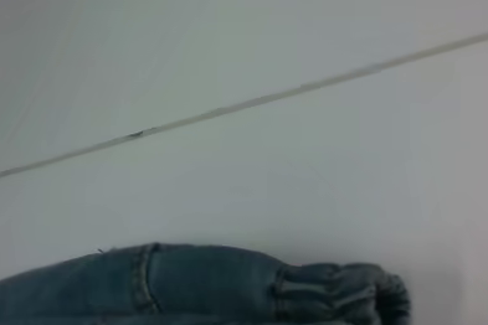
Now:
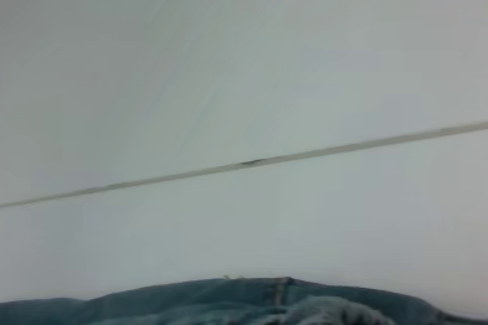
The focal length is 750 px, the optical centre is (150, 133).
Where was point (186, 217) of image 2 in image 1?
[70, 195]
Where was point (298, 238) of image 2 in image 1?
[172, 204]
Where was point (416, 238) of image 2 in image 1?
[276, 191]
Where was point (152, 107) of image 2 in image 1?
[38, 91]
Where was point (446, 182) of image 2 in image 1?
[303, 136]
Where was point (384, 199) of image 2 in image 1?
[248, 157]
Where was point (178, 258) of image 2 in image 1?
[62, 236]
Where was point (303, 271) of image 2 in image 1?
[176, 234]
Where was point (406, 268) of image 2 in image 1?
[268, 221]
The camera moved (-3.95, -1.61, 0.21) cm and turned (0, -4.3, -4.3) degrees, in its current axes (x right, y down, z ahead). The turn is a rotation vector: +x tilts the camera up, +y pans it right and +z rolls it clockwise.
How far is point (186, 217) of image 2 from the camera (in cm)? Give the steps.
Same point in image 1: (70, 195)
Lens distortion: small
Corrected for the turn = (70, 195) rotated by (0, 4.3, 4.3) degrees = (122, 191)
Parallax in x = 122 - 186 = -64 px
Pixels from centre = 122 - 150 = -28 px
Depth = (focal length × move right - pixels from centre × move ahead) / parallax = (750 × (-3.95) - (-28) × 0.21) / (-64) = (-2962.5 - (-5.88)) / (-64) = -2956.62 / (-64) = 46.2 cm
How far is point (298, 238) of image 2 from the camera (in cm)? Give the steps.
Same point in image 1: (172, 204)
Lens distortion: small
Corrected for the turn = (172, 204) rotated by (0, 4.3, 4.3) degrees = (223, 208)
Parallax in x = 223 - 298 = -75 px
Pixels from centre = 223 - 150 = 73 px
Depth = (focal length × move right - pixels from centre × move ahead) / parallax = (750 × (-3.95) - 73 × 0.21) / (-75) = (-2962.5 - 15.33) / (-75) = -2977.83 / (-75) = 39.7 cm
